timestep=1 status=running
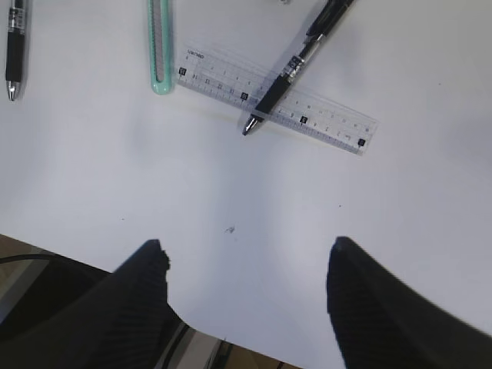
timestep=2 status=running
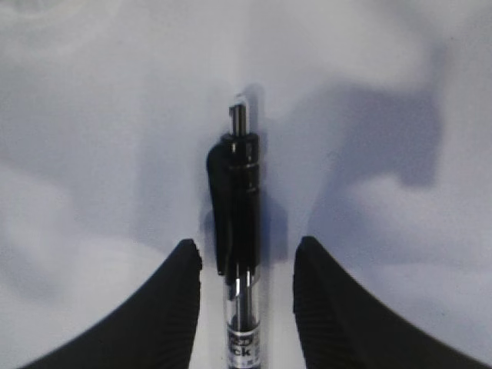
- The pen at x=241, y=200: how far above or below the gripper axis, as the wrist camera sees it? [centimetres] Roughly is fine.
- 2 centimeters up
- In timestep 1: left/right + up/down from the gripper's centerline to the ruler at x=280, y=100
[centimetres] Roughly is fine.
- 3 centimeters right, 0 centimeters up
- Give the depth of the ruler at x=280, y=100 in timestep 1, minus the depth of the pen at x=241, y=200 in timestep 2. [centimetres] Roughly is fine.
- 19 centimeters
